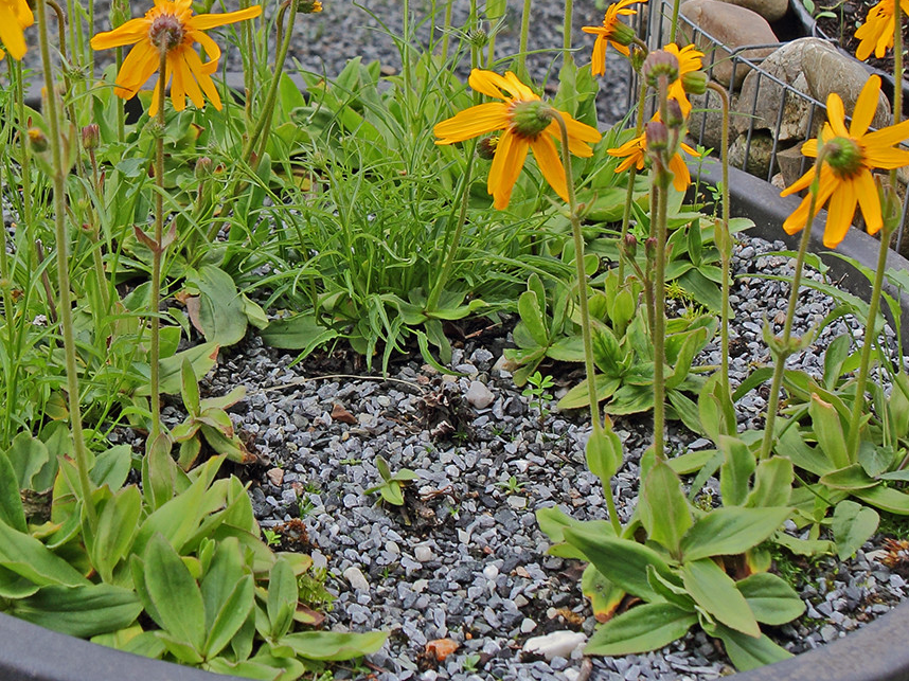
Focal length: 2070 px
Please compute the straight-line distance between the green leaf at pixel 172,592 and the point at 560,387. 13.5 inches
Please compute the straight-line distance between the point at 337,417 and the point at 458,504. 3.7 inches
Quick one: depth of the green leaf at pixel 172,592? 36.9 inches
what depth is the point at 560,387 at 46.8 inches
